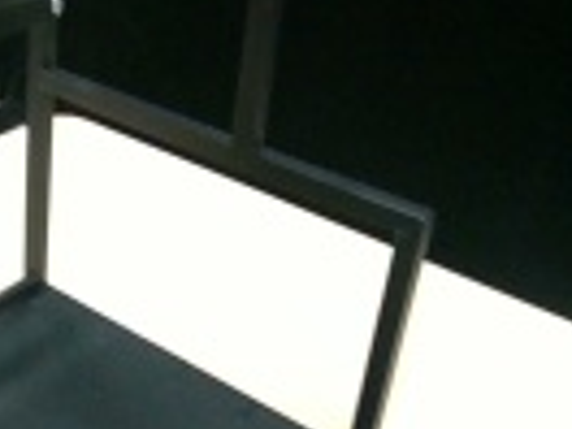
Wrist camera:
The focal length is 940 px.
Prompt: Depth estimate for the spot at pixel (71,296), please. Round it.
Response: About 50 cm.

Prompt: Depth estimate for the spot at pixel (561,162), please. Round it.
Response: About 112 cm.

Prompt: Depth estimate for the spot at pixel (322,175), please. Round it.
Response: About 38 cm.

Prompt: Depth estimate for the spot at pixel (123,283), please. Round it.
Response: About 54 cm.

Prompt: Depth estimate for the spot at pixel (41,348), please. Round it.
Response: About 46 cm.

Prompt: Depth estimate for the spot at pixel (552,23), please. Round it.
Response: About 107 cm.

